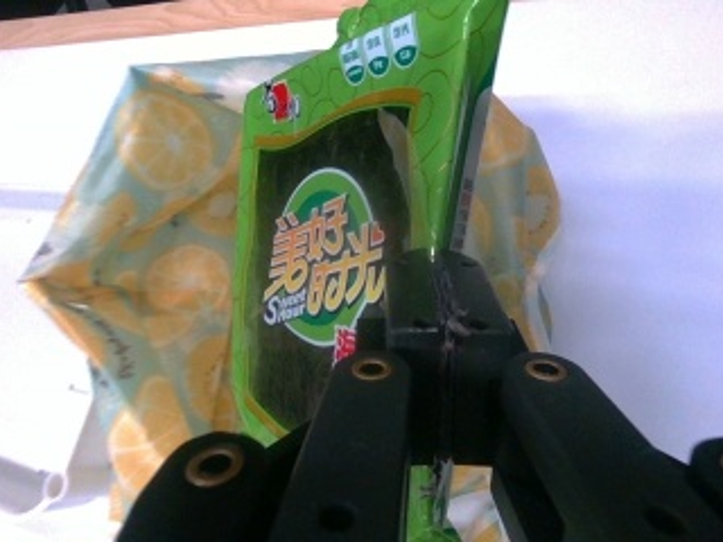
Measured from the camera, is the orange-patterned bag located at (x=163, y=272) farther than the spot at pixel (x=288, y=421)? Yes.
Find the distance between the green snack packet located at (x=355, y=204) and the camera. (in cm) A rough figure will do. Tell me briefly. Depth: 14 centimeters.
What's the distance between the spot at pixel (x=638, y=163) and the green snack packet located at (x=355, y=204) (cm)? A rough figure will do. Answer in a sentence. I get 20 centimeters.
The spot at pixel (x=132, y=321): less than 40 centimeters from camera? Yes.
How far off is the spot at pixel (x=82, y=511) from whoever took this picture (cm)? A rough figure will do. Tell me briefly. About 31 centimeters.
